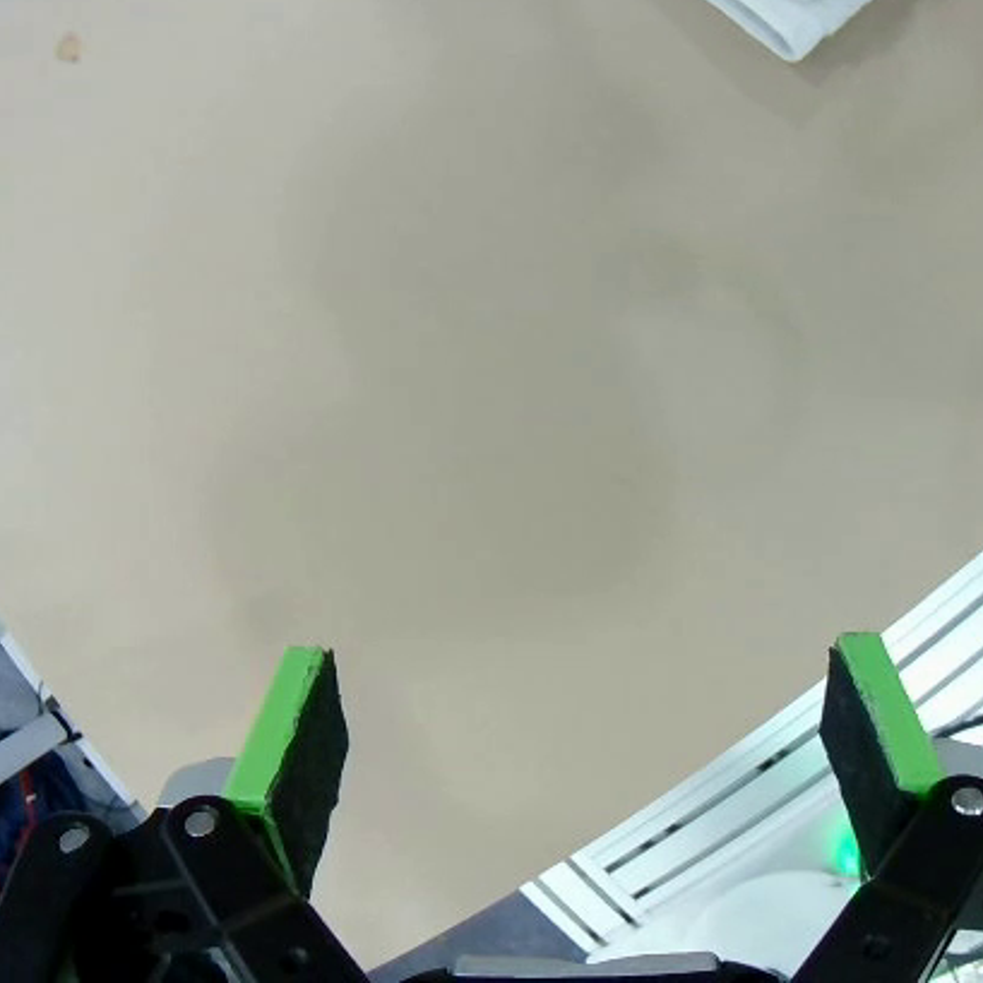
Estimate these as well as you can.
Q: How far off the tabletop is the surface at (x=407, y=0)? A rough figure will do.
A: 0 mm
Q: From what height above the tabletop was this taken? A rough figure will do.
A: 372 mm
